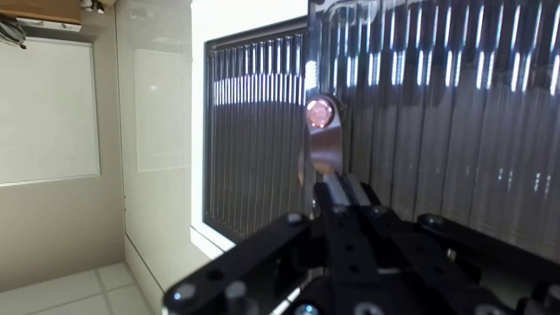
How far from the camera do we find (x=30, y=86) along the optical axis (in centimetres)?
212.9

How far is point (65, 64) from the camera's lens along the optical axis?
86.45 inches

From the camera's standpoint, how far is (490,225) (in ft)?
0.584

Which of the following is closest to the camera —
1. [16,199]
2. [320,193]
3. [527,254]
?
[527,254]

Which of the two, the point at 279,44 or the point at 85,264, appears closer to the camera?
the point at 279,44

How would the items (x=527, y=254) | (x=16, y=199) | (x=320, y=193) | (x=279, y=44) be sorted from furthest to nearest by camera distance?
(x=16, y=199) > (x=279, y=44) > (x=320, y=193) > (x=527, y=254)

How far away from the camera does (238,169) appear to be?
31.7cm

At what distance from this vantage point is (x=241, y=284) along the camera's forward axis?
88 millimetres

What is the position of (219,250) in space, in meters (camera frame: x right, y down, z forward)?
(-0.067, 0.104, 0.359)

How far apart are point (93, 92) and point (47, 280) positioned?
1.475 metres

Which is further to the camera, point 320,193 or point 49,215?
point 49,215

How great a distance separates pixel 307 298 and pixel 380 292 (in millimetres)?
20

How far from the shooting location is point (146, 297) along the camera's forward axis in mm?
2255

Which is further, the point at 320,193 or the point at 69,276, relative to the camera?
the point at 69,276

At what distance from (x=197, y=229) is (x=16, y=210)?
2.541m

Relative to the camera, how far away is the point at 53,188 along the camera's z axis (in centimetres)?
232.0

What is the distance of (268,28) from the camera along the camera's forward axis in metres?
0.261

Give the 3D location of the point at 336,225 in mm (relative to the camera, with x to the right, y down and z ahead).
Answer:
(20, 24, 115)

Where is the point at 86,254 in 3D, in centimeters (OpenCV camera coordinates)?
(-153.4, 76.8, 254.8)

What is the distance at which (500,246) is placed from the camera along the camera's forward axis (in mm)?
107

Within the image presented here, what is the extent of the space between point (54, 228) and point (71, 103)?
94.1 centimetres

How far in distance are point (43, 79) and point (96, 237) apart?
1.234 m

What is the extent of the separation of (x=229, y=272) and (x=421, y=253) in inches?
2.23
